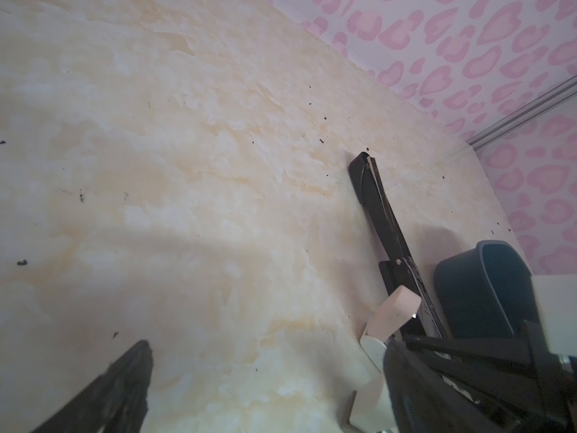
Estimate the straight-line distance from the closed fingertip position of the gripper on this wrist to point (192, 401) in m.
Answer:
0.094

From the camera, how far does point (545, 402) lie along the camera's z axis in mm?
165

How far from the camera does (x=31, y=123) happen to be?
0.151 metres

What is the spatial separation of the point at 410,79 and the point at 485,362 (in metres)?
0.615

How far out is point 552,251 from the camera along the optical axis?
664 mm

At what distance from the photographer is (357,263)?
288 millimetres

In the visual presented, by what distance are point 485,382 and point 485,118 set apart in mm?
808

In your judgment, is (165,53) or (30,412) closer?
(30,412)

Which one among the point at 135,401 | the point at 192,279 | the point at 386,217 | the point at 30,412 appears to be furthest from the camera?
the point at 386,217

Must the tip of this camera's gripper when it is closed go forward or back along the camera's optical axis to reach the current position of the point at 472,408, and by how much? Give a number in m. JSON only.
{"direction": "back", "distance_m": 0.027}

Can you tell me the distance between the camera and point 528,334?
199 mm

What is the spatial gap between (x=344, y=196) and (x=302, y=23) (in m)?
0.382

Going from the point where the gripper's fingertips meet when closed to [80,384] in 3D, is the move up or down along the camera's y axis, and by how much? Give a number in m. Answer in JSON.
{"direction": "down", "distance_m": 0.034}

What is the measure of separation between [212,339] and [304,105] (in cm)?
31.1

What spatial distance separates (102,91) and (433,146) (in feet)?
2.111

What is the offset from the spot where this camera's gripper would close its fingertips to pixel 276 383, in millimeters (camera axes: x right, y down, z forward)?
(0, 67, 89)

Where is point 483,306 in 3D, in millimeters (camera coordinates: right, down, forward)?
(226, 98, 307)

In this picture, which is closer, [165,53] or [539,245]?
[165,53]

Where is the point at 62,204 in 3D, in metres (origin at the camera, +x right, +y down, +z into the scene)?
(-0.149, -0.007, 0.145)

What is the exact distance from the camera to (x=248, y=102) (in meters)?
0.289

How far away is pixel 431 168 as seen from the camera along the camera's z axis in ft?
1.767

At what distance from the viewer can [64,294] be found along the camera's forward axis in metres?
0.129

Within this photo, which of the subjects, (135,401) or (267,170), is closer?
(135,401)

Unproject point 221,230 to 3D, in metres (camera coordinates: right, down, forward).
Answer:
(-0.059, 0.012, 0.204)

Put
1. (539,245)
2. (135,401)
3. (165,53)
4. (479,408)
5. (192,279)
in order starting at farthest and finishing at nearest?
(539,245) → (165,53) → (479,408) → (192,279) → (135,401)

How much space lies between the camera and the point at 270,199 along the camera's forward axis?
250 millimetres

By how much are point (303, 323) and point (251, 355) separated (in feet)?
0.182
